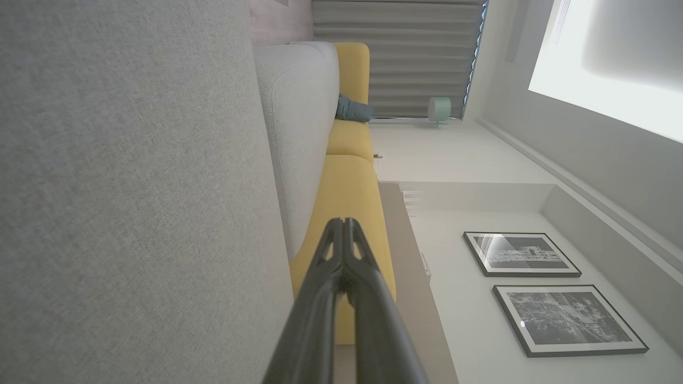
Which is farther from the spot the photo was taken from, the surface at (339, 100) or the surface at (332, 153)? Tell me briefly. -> Farther: the surface at (339, 100)
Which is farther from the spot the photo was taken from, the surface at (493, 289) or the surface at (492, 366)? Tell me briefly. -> Farther: the surface at (493, 289)
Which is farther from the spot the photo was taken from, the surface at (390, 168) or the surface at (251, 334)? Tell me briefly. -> Farther: the surface at (390, 168)
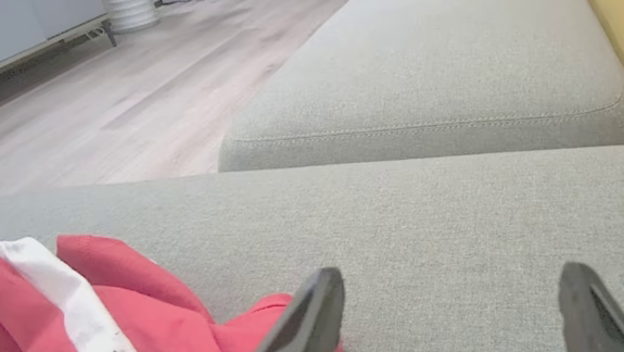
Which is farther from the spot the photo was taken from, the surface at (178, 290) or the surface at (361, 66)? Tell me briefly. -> Farther: the surface at (361, 66)
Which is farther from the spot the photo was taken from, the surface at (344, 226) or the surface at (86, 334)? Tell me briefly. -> Farther: the surface at (344, 226)
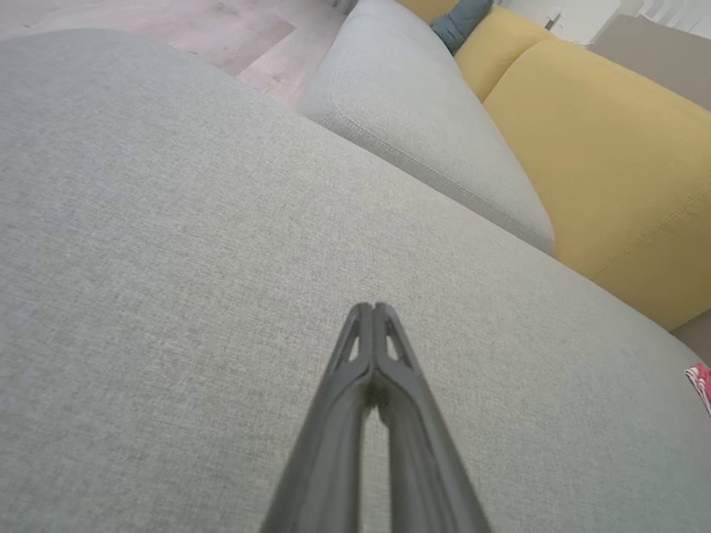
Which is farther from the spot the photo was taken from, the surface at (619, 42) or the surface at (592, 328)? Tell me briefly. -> Farther: the surface at (619, 42)
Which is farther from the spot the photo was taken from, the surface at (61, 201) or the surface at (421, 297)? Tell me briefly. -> Farther: the surface at (421, 297)
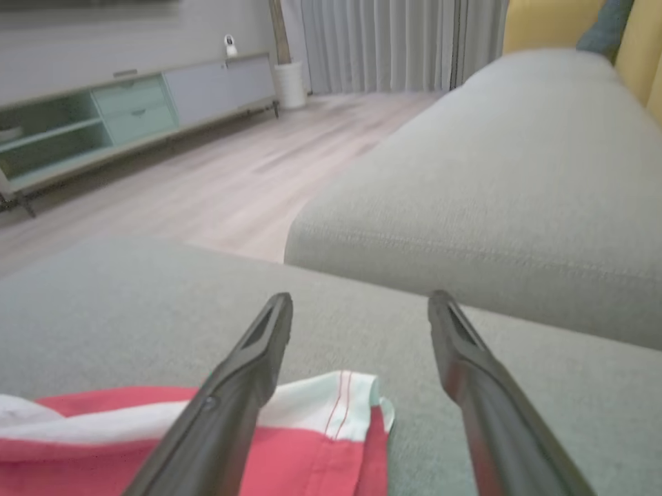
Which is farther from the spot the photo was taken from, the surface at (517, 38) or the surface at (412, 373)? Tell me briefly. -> Farther: the surface at (517, 38)
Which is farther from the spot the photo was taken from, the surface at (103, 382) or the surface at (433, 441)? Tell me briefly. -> Farther: the surface at (103, 382)
